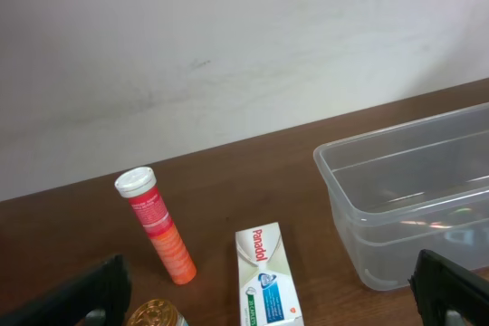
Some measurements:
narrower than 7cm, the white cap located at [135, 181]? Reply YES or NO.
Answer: YES.
